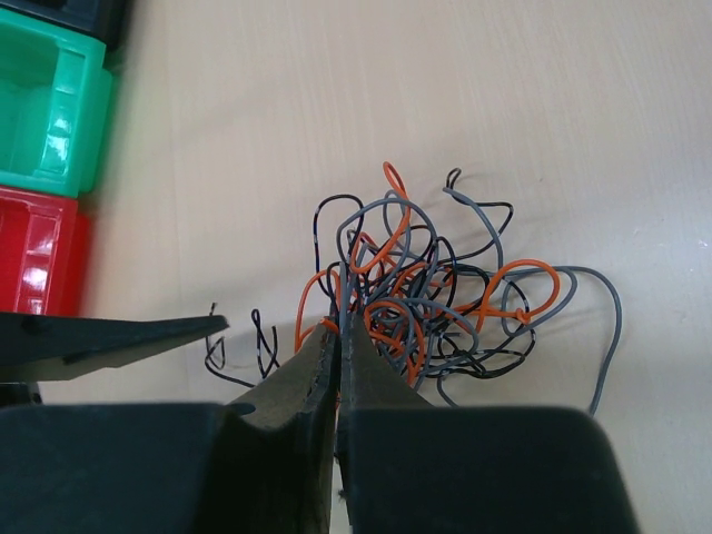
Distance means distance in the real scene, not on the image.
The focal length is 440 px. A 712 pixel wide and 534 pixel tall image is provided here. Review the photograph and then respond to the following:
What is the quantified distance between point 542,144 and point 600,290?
2.70 inches

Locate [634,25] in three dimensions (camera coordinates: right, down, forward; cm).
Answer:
(11.5, -10.2, 18.1)

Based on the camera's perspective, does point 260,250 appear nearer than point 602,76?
No

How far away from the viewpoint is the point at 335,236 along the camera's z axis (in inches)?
9.47

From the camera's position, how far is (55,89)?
12.44 inches

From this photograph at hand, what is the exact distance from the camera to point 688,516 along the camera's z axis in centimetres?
15.6

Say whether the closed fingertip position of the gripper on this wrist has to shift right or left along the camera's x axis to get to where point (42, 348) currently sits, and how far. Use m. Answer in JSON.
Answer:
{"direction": "left", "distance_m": 0.104}

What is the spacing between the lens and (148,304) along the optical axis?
1.013 ft

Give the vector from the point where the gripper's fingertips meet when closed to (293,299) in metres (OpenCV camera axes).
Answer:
(-0.032, -0.002, 0.101)

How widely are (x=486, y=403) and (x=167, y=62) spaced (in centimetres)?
32.3

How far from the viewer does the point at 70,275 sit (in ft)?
1.103

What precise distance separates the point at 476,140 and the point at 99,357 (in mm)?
192

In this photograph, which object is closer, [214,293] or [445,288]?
[445,288]

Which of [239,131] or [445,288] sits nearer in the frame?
[445,288]

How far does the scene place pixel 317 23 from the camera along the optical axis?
0.263 metres

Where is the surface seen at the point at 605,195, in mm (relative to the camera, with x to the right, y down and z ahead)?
(102, -31, 180)

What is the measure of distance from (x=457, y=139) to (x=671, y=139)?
87 mm

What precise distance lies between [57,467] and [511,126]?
21.0 centimetres

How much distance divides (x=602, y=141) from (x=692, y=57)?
0.043m

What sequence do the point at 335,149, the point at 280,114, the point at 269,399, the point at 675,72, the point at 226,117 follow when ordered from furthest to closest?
1. the point at 226,117
2. the point at 280,114
3. the point at 335,149
4. the point at 675,72
5. the point at 269,399

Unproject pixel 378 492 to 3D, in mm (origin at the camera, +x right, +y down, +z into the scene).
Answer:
(1, 15, 30)

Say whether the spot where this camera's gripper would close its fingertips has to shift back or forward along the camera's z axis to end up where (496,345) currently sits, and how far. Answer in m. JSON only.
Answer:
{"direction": "forward", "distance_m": 0.044}

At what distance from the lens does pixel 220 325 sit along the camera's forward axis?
8.22 inches

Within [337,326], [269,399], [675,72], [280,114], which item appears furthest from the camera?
[280,114]

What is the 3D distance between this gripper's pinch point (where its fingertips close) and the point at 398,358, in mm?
50

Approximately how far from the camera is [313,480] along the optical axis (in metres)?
0.058

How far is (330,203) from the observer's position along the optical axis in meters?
0.244
